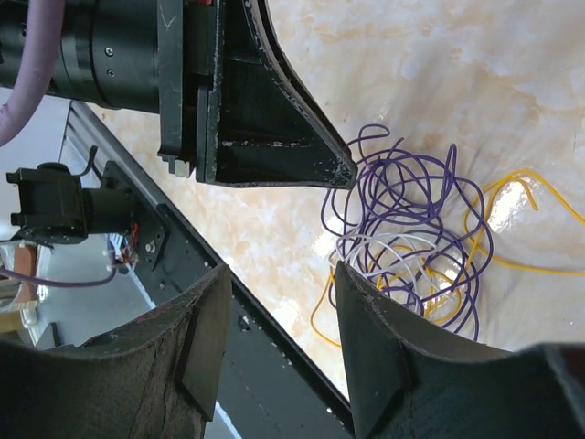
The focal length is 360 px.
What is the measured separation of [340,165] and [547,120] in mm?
125

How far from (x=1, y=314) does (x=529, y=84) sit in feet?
3.347

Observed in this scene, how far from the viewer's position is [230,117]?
6.81 inches

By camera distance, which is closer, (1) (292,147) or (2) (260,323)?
(1) (292,147)

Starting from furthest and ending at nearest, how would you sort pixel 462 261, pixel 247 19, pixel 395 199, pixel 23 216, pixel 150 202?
pixel 150 202 > pixel 23 216 > pixel 395 199 > pixel 462 261 > pixel 247 19

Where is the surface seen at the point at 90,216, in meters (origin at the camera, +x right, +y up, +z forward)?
(-0.256, 0.008, 0.451)

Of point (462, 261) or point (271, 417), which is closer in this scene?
point (462, 261)

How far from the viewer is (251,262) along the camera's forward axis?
0.366 meters

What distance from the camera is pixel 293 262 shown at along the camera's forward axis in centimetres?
33.0

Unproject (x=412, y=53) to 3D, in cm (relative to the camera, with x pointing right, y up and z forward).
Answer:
(8.6, 12.0, 25.3)

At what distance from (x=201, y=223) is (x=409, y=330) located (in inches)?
14.30

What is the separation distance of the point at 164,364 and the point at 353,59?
0.277 metres

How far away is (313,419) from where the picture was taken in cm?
31.7

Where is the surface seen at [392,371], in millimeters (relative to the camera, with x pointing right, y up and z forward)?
(19, -29, 69)

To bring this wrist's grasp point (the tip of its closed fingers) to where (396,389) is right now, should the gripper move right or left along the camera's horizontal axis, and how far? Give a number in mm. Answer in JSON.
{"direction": "right", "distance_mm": 23}

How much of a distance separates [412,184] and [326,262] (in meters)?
0.098

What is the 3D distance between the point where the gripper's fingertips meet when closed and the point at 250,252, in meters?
0.221

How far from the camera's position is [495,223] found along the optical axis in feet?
0.729

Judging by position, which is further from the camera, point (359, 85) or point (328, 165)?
point (359, 85)

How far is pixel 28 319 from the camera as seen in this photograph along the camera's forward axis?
81.4 cm

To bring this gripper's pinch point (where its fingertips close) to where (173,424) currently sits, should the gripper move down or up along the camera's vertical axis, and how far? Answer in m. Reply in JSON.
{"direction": "down", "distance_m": 0.020}

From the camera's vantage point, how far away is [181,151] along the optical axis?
16.8 centimetres

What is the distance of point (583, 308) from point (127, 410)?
23.4 cm

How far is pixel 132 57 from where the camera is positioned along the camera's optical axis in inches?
6.14

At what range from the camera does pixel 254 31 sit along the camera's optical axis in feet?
0.480

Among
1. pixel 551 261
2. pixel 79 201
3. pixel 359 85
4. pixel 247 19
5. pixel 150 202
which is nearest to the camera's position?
pixel 247 19

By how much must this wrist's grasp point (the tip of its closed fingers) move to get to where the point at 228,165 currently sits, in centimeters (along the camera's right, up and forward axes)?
(-2.9, 4.9, 3.6)
